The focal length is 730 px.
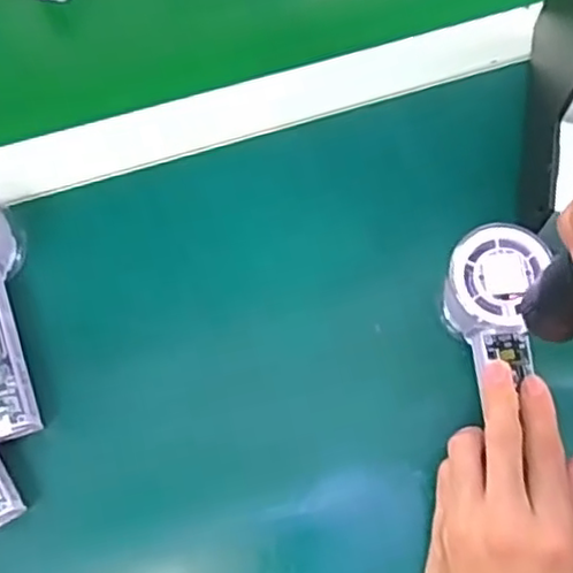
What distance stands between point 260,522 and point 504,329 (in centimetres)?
17.2

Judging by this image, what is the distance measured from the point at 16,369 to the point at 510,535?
270 millimetres

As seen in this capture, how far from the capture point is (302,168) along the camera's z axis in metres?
0.480

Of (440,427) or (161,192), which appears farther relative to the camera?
(161,192)

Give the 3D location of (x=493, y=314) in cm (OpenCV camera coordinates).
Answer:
(11.1, 1.5, 38.4)

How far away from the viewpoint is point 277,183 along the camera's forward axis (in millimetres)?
476

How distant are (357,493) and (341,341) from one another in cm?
8.9

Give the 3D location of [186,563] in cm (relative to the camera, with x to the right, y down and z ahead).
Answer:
(-5.3, 15.0, 39.6)

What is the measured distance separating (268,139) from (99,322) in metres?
0.159

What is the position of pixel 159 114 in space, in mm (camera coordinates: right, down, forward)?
(-91, -124, 544)

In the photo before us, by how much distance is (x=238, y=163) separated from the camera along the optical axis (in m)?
0.480

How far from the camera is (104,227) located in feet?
1.518

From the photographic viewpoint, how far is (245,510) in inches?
16.07

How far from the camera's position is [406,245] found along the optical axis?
0.454m

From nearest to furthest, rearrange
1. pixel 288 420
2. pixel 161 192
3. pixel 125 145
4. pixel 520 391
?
pixel 520 391
pixel 288 420
pixel 161 192
pixel 125 145

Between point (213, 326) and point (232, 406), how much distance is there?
50 millimetres

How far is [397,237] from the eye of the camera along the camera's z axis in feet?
1.497

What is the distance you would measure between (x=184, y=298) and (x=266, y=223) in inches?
2.76

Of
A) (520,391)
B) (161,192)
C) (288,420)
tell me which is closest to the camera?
(520,391)

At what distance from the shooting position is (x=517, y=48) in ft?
1.667

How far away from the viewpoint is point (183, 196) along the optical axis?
473mm

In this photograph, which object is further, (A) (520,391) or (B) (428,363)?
(B) (428,363)

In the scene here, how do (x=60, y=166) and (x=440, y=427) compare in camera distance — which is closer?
(x=440, y=427)
